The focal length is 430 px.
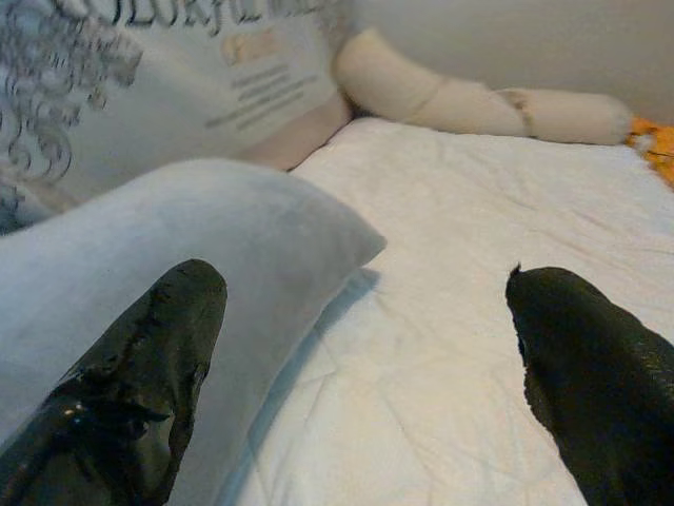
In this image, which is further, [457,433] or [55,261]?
[457,433]

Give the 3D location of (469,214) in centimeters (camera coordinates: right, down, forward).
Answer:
(21.1, -5.6, 68.9)

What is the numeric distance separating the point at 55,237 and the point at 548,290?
29.6cm

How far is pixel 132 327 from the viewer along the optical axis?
7.0 cm

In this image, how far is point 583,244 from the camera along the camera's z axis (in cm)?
63.0

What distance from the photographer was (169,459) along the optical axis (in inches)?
2.63

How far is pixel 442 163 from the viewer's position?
871mm

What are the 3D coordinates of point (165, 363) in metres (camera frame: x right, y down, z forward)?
(-0.028, 0.018, 0.069)

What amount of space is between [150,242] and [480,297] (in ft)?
1.204

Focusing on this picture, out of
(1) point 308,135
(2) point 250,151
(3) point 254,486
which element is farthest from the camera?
(1) point 308,135

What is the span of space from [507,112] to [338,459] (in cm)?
99.6

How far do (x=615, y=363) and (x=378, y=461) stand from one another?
0.285 meters

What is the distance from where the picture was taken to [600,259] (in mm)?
595

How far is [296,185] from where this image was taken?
426 millimetres

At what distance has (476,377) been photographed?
15.46 inches

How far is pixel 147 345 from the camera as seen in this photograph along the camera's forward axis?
0.068m

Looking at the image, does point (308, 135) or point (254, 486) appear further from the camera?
point (308, 135)

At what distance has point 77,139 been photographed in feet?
1.417

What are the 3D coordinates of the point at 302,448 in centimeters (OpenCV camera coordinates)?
(-2.7, 14.9, 31.9)

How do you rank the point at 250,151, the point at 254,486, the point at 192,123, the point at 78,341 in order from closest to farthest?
the point at 78,341
the point at 254,486
the point at 192,123
the point at 250,151

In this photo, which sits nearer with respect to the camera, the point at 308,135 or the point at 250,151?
the point at 250,151

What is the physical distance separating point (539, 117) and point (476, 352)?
33.29 inches

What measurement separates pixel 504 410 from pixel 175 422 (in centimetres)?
35.7
